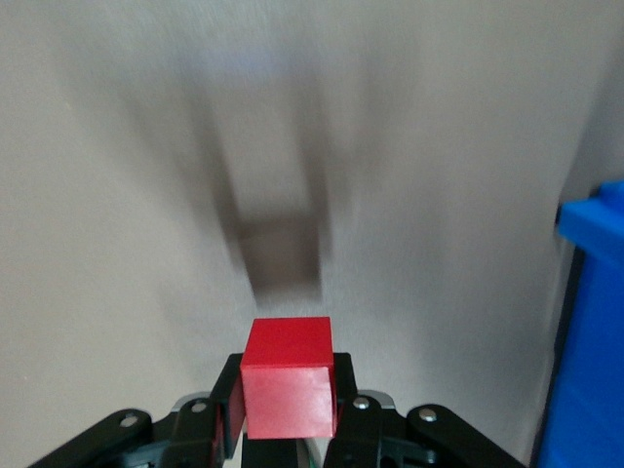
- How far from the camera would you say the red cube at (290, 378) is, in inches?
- 5.5 inches
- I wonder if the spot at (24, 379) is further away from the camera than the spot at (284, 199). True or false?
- True
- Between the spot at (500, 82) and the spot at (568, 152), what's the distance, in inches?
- 2.1 inches
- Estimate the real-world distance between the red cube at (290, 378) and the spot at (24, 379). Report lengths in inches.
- 6.5 inches
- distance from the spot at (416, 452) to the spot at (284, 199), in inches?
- 4.5 inches
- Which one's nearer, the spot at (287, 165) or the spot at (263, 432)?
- The spot at (263, 432)
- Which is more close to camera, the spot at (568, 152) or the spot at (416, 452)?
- The spot at (416, 452)
